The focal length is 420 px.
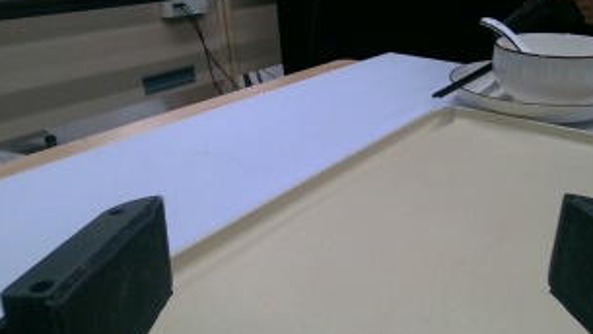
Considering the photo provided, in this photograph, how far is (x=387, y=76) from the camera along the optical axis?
597mm

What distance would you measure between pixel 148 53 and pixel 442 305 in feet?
4.744

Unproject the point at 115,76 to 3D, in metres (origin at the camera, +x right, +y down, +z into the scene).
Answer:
(-0.589, -0.294, 1.416)

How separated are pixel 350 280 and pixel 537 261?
0.355ft

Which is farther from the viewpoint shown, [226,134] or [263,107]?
[263,107]

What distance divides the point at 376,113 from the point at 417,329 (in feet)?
1.001

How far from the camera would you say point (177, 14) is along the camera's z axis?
1.452m

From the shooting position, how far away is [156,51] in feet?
4.830

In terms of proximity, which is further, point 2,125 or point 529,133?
point 2,125

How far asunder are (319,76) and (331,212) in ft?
1.192

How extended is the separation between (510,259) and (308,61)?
1.236 m

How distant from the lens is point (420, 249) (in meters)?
0.249

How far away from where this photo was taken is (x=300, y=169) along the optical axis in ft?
1.169

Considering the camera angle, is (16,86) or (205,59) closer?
(16,86)

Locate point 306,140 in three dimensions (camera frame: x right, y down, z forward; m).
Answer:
(0.010, -0.025, 0.412)

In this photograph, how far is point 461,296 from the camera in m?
0.213

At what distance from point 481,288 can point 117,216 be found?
19.7 centimetres

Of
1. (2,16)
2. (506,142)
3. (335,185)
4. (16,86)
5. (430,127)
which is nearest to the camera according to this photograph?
(335,185)

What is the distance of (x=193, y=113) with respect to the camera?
54.5cm

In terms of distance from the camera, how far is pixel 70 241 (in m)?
0.073

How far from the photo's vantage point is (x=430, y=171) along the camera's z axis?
336 millimetres

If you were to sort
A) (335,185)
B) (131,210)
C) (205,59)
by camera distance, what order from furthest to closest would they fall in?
1. (205,59)
2. (335,185)
3. (131,210)

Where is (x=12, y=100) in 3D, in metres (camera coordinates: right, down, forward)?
(-0.818, -0.192, 1.256)
